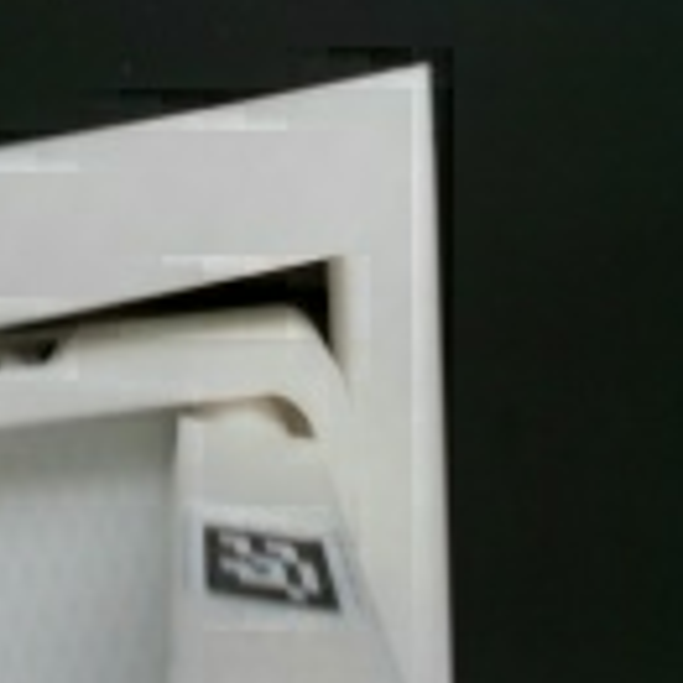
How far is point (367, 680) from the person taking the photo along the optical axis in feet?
0.340

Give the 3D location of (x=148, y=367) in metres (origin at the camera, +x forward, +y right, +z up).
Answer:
(0.174, -0.041, -0.003)

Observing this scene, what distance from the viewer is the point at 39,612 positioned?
7.79 inches

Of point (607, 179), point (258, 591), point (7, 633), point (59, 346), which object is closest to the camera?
point (258, 591)

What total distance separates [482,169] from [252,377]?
0.232 feet

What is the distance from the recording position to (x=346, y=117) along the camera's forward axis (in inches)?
6.97

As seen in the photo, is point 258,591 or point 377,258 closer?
point 258,591

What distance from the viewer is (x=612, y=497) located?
0.742ft

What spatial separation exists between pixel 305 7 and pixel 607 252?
3.41 inches

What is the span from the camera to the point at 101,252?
6.69 inches

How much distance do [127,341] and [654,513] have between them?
5.66 inches

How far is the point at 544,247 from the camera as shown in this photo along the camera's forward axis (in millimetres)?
216

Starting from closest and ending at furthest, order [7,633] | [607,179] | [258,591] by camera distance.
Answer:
[258,591]
[7,633]
[607,179]

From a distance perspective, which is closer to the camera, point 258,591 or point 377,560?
point 258,591

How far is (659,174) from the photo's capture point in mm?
220

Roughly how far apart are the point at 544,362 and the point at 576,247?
1.8 cm

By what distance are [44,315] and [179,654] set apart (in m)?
0.085

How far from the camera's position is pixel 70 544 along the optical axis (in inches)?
7.78

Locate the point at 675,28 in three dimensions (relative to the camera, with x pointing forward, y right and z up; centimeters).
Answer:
(21.7, 8.5, 4.5)

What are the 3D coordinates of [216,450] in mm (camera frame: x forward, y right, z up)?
(163, -25, -12)

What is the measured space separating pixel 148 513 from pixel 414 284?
0.073 m

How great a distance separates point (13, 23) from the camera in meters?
0.188
